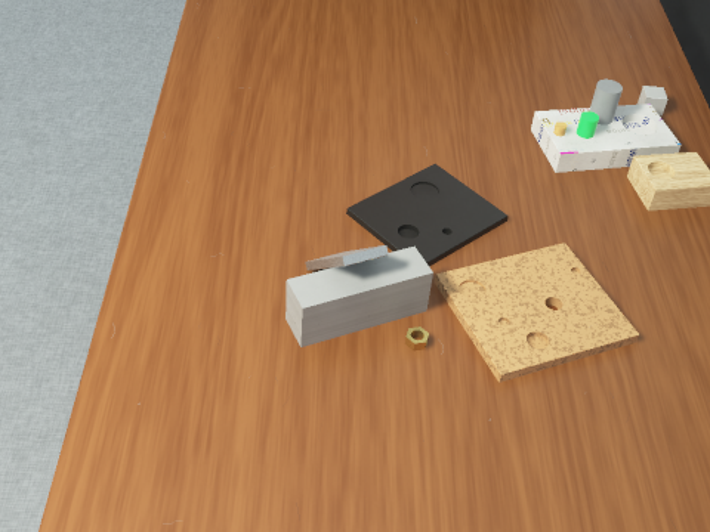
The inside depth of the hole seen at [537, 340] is 0.7 cm.
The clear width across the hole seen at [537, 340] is 2.2 cm.
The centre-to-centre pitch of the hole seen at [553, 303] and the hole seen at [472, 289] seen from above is 7.9 cm.
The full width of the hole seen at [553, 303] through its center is 1.7 cm.
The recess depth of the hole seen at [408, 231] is 0.6 cm.
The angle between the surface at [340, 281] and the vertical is 90 deg.
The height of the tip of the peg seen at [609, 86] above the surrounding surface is 4.3 cm.
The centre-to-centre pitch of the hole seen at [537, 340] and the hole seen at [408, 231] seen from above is 18.4 cm.
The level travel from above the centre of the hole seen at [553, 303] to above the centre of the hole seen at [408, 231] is 16.7 cm.
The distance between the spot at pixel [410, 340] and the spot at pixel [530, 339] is 11.4 cm.
